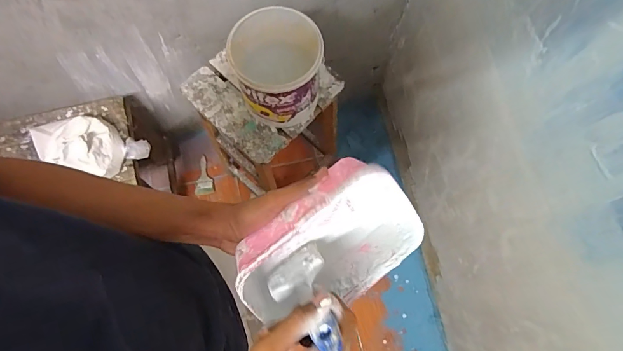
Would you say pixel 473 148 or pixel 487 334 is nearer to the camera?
pixel 473 148

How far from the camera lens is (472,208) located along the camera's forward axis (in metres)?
0.954

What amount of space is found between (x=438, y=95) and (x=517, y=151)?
1.064 feet

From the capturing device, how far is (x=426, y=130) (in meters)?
1.100

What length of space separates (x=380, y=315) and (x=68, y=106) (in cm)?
125.7

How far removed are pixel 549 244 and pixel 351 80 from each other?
2.958ft

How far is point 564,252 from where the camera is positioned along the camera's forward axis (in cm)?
67.6

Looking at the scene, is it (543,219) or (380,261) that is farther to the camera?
(543,219)

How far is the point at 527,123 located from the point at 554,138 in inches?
2.53

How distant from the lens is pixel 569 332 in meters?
0.700

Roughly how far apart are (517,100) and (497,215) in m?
0.283

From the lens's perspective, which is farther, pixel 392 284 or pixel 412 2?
pixel 392 284

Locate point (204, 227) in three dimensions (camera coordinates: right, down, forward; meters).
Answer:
(-0.117, 0.057, 0.414)

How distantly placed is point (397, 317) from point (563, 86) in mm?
1044

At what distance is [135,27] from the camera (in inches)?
38.17

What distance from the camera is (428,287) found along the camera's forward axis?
1.426 meters

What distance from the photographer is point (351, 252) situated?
441mm

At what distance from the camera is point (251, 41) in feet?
2.596

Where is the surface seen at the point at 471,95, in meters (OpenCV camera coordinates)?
(0.359, -0.180, 0.849)

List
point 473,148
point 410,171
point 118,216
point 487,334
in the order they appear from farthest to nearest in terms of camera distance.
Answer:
point 410,171 → point 487,334 → point 473,148 → point 118,216

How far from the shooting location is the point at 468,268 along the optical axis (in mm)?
1036

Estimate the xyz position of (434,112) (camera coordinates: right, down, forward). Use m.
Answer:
(0.340, -0.173, 1.048)

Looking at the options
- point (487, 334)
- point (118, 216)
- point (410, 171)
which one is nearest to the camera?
point (118, 216)
